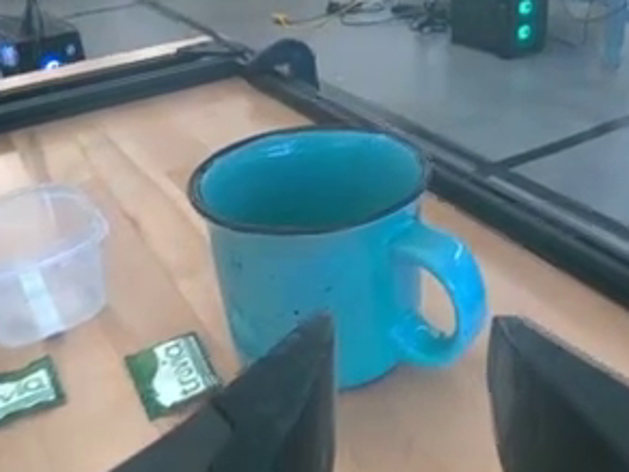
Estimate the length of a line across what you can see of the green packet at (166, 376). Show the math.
Real span ≈ 3.7 cm
Endpoints: (136, 389), (207, 359)
Span in the image = √((207 - 136)² + (389 - 359)²) = 77 px
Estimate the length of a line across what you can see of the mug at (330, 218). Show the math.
Real span ≈ 13.6 cm
Endpoints: (303, 128), (378, 378)
Span in the image = √((378 - 303)² + (378 - 128)²) = 261 px
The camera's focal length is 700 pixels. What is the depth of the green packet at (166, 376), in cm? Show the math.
Depth = focal length × real span / span in the image = 700 × 3.7 / 77 = 33.6 cm
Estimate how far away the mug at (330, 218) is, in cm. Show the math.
Depth = focal length × real span / span in the image = 700 × 13.6 / 261 = 36.5 cm
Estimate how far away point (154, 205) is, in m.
0.52
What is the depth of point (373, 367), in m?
0.33
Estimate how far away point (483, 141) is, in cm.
265.5
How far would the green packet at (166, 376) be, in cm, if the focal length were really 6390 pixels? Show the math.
Depth = focal length × real span / span in the image = 6390 × 3.7 / 77 = 307.1 cm
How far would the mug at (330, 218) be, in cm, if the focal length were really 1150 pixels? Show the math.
Depth = focal length × real span / span in the image = 1150 × 13.6 / 261 = 59.9 cm
